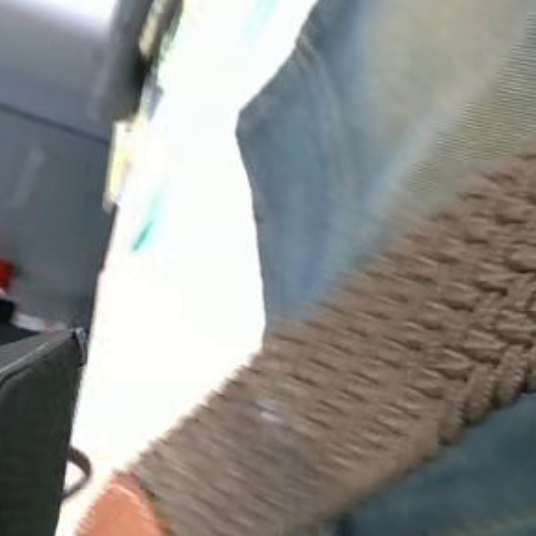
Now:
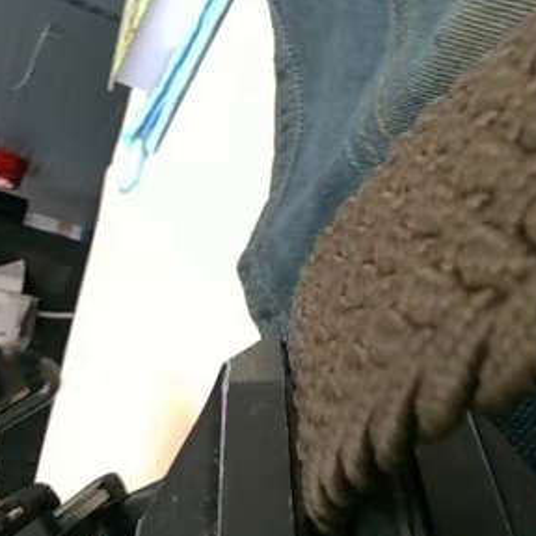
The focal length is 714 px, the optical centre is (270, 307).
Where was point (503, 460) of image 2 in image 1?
on the gripper
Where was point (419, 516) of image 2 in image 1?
on the gripper
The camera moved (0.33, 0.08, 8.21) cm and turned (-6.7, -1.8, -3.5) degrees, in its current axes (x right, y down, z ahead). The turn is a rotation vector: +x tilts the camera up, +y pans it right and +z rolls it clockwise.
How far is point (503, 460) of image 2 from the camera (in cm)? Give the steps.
Same point in image 1: it moves with the camera, so can't triangulate
Depth by eye ≈ 7.2 cm
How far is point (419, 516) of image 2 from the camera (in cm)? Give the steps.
Same point in image 1: it moves with the camera, so can't triangulate
Depth by eye ≈ 6.3 cm
